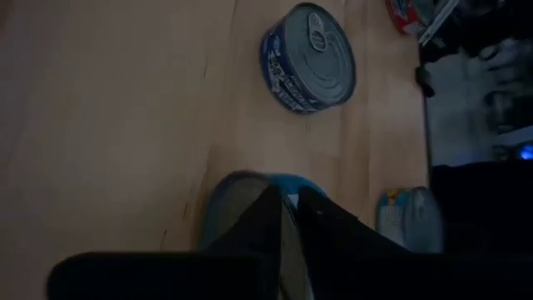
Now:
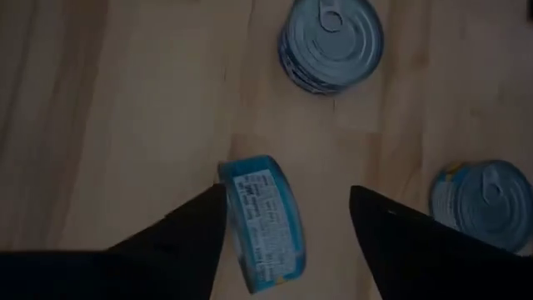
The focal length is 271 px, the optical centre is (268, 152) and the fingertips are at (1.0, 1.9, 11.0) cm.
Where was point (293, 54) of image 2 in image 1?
[289, 63]
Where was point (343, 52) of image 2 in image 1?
[327, 73]
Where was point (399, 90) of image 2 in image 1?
[352, 122]
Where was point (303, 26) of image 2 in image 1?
[296, 38]
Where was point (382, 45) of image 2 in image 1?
[354, 76]
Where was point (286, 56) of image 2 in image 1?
[276, 64]
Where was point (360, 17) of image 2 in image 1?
[337, 44]
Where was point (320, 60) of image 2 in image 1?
[310, 75]
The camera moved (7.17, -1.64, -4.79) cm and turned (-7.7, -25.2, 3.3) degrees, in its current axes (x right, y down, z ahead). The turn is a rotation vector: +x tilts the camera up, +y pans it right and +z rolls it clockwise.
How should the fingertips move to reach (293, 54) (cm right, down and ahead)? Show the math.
In image 1: (289, 63)
Lens distortion: small
With the camera's turn undone = (289, 63) rotated by (7.7, 25.2, -3.3) degrees = (420, -2)
Disparity in x = 420 - 293 = 127 px
Pixels from centre = 420 - 268 = 152 px
Depth = (focal length × move right - pixels from centre × move ahead) / disparity = (271 × 7.17 - 152 × (-4.79)) / 127 = (1943.07 - (-728.08)) / 127 = 2671.15 / 127 = 21.0 cm
Right of the camera = (x - centre x) × depth / focal length = (293 - 268) × 21.0 / 271 = 1.9 cm
Down from the camera = (y - centre y) × depth / focal length = (54 - 152) × 21.0 / 271 = -7.6 cm
Offset = (right, down, depth) - fingertips = (1.9, -7.6, 21.0) - (1.0, 1.9, 11.0) = (0.9, -9.5, 10.0) cm
Between the fingers? no
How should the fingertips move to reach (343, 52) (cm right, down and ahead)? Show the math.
In image 1: (327, 73)
Lens distortion: small
With the camera's turn undone = (327, 73) rotated by (7.7, 25.2, -3.3) degrees = (477, -2)
Disparity in x = 477 - 343 = 134 px
Pixels from centre = 477 - 268 = 209 px
Depth = (focal length × move right - pixels from centre × move ahead) / disparity = (271 × 7.17 - 209 × (-4.79)) / 134 = (1943.07 - (-1001.11)) / 134 = 2944.18 / 134 = 22.0 cm
Right of the camera = (x - centre x) × depth / focal length = (343 - 268) × 22.0 / 271 = 6.1 cm
Down from the camera = (y - centre y) × depth / focal length = (52 - 152) × 22.0 / 271 = -8.1 cm
Offset = (right, down, depth) - fingertips = (6.1, -8.1, 22.0) - (1.0, 1.9, 11.0) = (5.1, -10.0, 11.0) cm
Between the fingers? no
